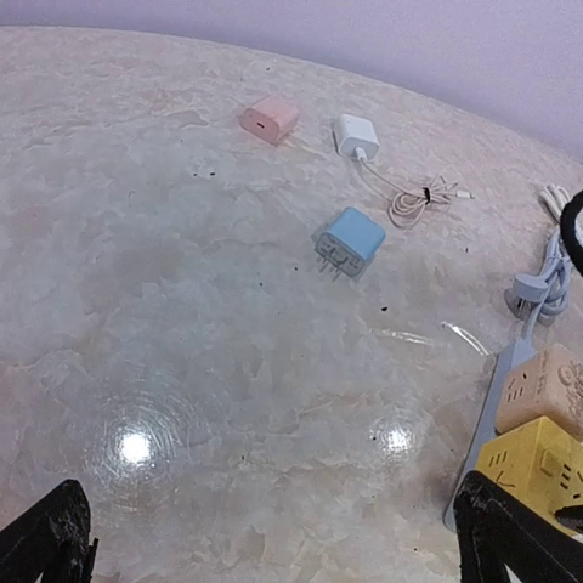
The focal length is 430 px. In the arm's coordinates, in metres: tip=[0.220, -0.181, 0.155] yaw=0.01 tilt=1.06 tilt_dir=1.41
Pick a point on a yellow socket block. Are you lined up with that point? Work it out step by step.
Yellow socket block: at (538, 462)
Where the gripper would land if lowered straight down: (195, 524)
Error right in the image ≈ 0.175 m
Error up in the image ≈ 0.014 m
Image right, in the arm's axes = (cos(yaw), sin(yaw)) = (cos(0.01), sin(0.01)) = (1.000, 0.010)
Image up, in the arm's axes = (-sin(yaw), cos(yaw)) = (-0.010, 1.000)
Move = error right × image right + error up × image up = 0.175 × (1.000, 0.010) + 0.014 × (-0.010, 1.000) = (0.175, 0.016) m
Target = tip + move = (0.220, -0.181) + (0.175, 0.016) = (0.395, -0.165) m
Distance to move = √(0.175² + 0.016²) = 0.176 m
Lined up (within 0.02 m)? 0.176 ≥ 0.02, so no
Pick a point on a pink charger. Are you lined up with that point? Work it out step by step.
Pink charger: at (271, 118)
Where the gripper would land if lowered straight down: (195, 524)
Error right in the image ≈ 0.044 m
Error up in the image ≈ 0.341 m
Image right, in the arm's axes = (cos(yaw), sin(yaw)) = (cos(0.01), sin(0.01)) = (1.000, 0.010)
Image up, in the arm's axes = (-sin(yaw), cos(yaw)) = (-0.010, 1.000)
Move = error right × image right + error up × image up = 0.044 × (1.000, 0.010) + 0.341 × (-0.010, 1.000) = (0.041, 0.341) m
Target = tip + move = (0.220, -0.181) + (0.041, 0.341) = (0.261, 0.160) m
Distance to move = √(0.041² + 0.341²) = 0.343 m
Lined up (within 0.02 m)? 0.343 ≥ 0.02, so no
